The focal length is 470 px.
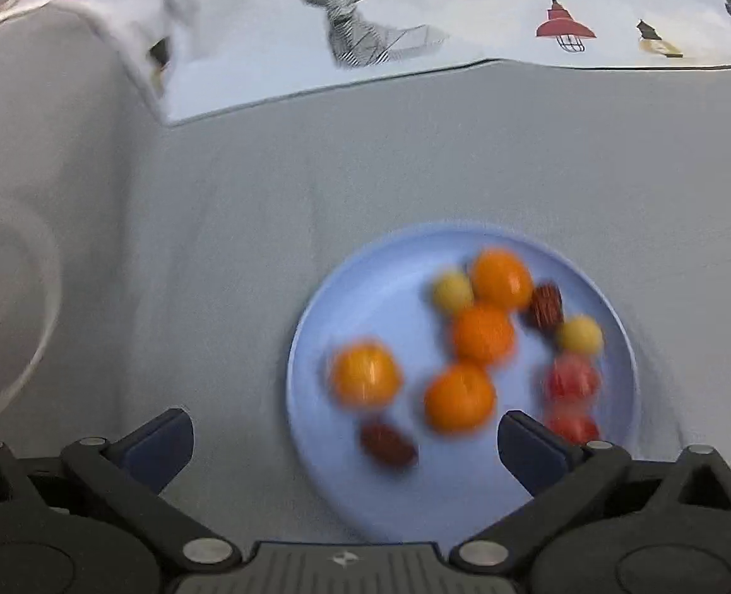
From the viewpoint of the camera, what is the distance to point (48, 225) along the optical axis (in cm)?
21.2

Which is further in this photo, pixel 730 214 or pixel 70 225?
pixel 730 214

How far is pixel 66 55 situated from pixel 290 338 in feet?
0.887

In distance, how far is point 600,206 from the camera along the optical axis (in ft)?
1.081

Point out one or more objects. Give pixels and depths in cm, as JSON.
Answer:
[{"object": "dark date", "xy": [387, 442], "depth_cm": 23.8}, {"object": "grey cloth", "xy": [488, 144], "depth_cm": 36.8}, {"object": "plate", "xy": [344, 314], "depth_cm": 28.1}, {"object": "small yellow fruit", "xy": [451, 291], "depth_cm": 27.6}]

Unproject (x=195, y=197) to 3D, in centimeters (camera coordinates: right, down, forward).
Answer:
(-13.8, -8.1, 35.9)

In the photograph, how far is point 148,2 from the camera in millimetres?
369

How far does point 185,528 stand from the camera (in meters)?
0.064

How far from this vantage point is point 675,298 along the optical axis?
28.3cm

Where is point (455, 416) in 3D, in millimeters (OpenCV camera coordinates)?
(47, 62, 234)

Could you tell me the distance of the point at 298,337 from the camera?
0.853ft

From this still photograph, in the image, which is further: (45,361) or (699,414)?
(699,414)

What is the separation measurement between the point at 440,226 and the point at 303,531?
7.91 inches

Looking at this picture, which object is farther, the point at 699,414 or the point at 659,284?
the point at 659,284

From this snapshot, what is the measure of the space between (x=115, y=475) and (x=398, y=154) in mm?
336

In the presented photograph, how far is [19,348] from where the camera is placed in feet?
0.571

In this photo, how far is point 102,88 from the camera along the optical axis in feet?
0.963

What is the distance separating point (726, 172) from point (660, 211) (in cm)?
12.5
